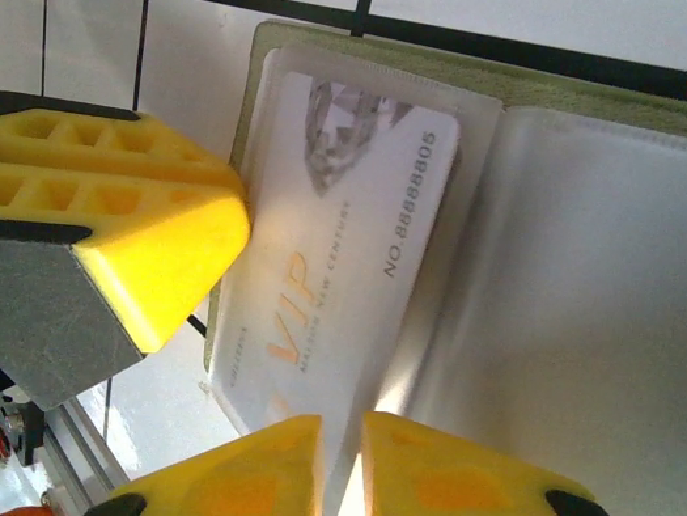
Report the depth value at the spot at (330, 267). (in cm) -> Somewhere near 11.2 centimeters.
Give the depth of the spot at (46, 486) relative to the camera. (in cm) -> Looks like 30.5 centimeters.
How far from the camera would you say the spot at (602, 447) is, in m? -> I'd say 0.086 meters.
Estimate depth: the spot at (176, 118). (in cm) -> I'd estimate 16.5 centimeters.
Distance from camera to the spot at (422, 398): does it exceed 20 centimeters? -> no
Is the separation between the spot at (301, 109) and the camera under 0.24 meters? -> yes
